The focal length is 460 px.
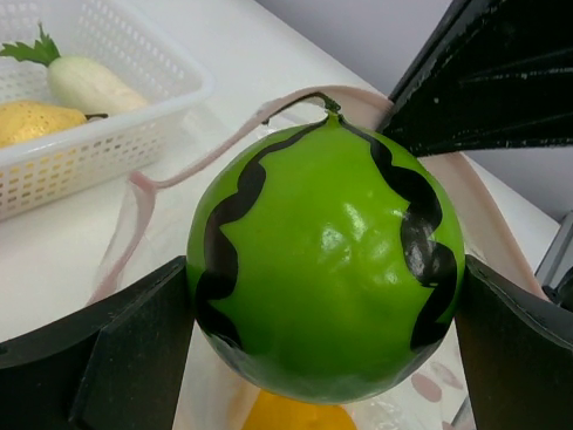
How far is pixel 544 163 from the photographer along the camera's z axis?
0.656 meters

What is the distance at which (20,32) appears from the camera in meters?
0.505

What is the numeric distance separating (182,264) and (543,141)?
0.389 feet

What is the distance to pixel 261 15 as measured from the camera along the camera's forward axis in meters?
0.804

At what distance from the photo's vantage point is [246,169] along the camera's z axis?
0.121 m

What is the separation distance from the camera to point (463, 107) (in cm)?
14.0

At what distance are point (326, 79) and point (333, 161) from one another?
638 millimetres

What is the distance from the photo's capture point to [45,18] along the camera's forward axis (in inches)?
20.09

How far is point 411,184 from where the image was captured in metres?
0.114

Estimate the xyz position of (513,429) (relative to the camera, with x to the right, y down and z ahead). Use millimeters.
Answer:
(49, 46, 95)

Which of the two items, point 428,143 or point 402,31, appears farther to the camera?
point 402,31

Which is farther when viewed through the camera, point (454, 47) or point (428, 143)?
point (428, 143)

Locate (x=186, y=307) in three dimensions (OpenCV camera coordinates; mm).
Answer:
(-29, 27, 138)

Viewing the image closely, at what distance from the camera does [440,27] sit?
5.62 inches

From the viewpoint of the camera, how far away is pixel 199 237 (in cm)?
12.2

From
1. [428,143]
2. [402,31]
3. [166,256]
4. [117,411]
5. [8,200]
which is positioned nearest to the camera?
[117,411]

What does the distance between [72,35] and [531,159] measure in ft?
2.087

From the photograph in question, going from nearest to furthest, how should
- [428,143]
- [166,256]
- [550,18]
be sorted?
[550,18] < [428,143] < [166,256]

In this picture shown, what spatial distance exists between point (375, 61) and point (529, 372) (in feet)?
2.449

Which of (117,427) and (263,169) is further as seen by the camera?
(263,169)

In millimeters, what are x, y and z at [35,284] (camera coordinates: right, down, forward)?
(-189, 52, 359)

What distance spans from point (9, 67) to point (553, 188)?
72.7cm

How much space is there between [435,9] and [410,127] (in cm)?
61.6
